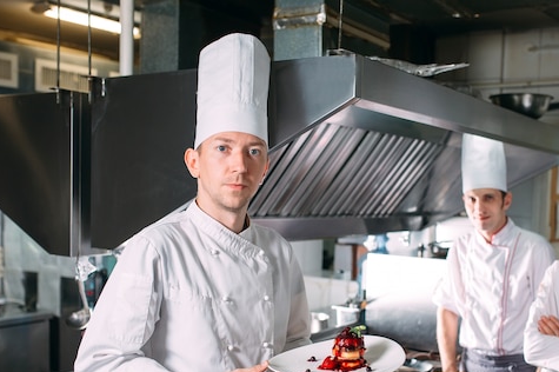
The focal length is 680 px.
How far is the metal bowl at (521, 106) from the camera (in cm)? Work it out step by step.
Edge pixels: (488, 97), (551, 101)
Actual span ≈ 31.8 cm
Apparent span = √((551 − 488)² + (101 − 97)²) = 63 px
Distance from the camera = focal length × actual span / apparent span = 680 × 31.8 / 63 = 343.2 cm
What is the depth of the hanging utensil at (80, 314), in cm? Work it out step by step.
Edge pixels: (85, 280), (74, 328)
Actual span ≈ 22.1 cm
Apparent span = √((85 − 74)² + (328 − 280)²) = 49 px
Distance from the camera = focal length × actual span / apparent span = 680 × 22.1 / 49 = 306.7 cm
